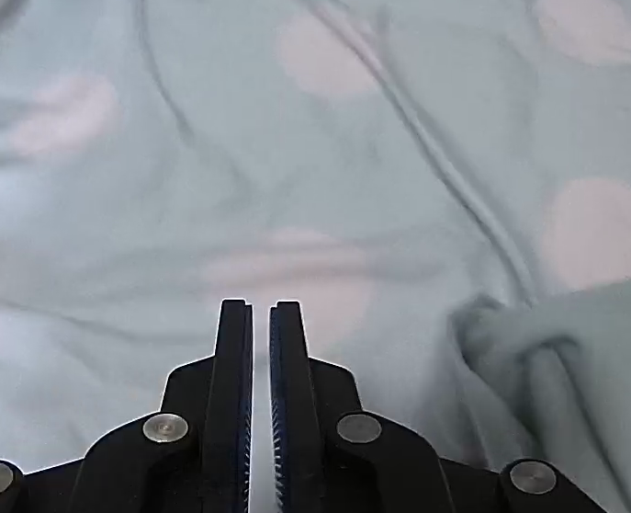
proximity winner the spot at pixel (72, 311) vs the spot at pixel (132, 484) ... The spot at pixel (132, 484)
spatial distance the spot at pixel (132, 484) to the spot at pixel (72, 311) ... 21 cm
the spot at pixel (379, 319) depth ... 25 cm
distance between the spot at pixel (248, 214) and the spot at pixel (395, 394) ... 11 cm
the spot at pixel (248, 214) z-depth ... 28 cm
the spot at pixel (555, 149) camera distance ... 28 cm
